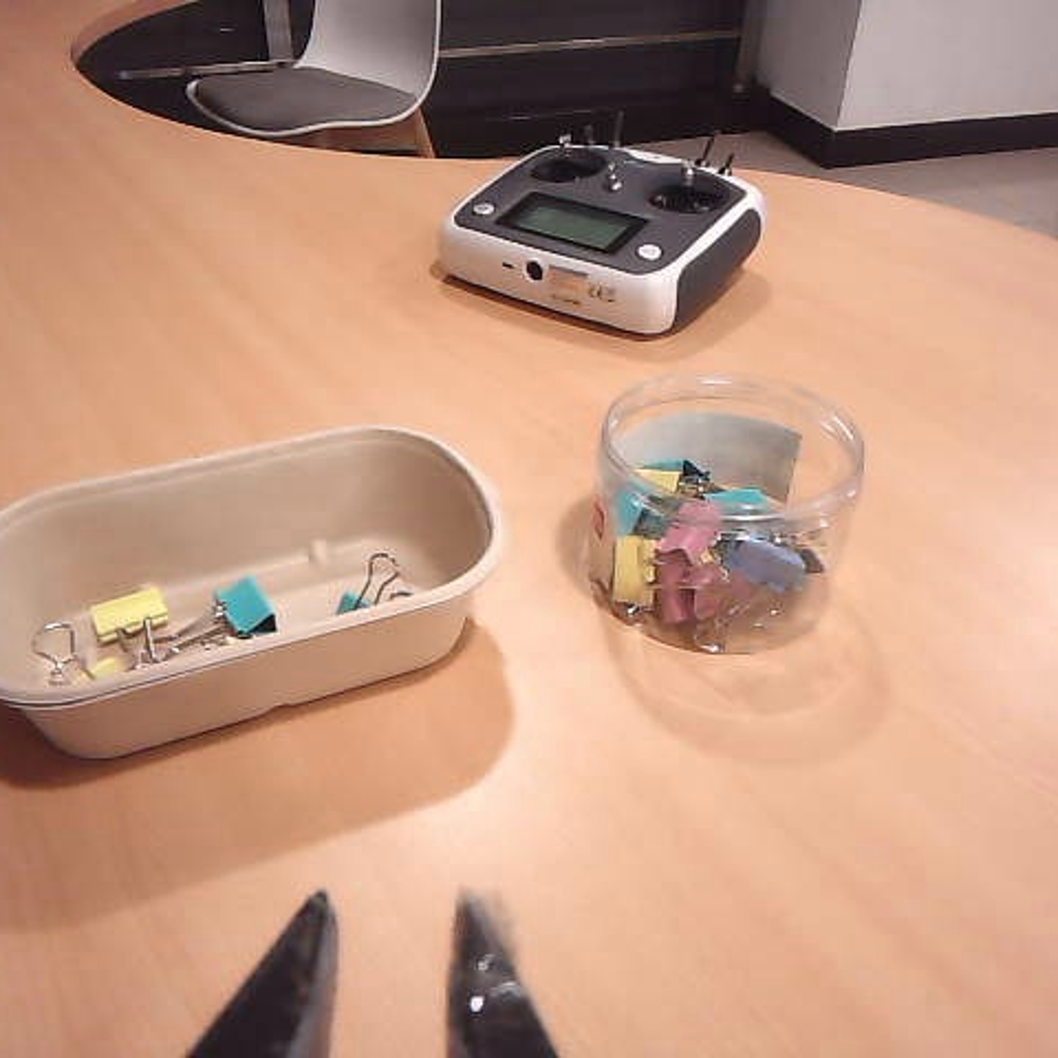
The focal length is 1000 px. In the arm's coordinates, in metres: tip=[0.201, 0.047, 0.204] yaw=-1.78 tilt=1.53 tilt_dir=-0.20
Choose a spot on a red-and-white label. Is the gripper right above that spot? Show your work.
Red-and-white label: pixel (600, 523)
Spot straight below the gripper: below the image
Gap right in the image ~ 0.042 m
Gap up in the image ~ 0.266 m
Image right, in the arm's axes = (cos(yaw), sin(yaw)) = (cos(-1.78), sin(-1.78)) = (-0.208, -0.978)
Image up, in the arm's axes = (-sin(yaw), cos(yaw)) = (0.978, -0.208)
Move = gap right * image right + gap up * image up = 0.042 * (-0.208, -0.978) + 0.266 * (0.978, -0.208) = (0.251, -0.096) m
Goal = tip + move = (0.201, 0.047) + (0.251, -0.096) = (0.452, -0.049) m
Length of the move = sqrt(0.251**2 + (-0.096)**2) = 0.269 m
Lined up (within 0.02 m)? 0.269 >= 0.02, so no
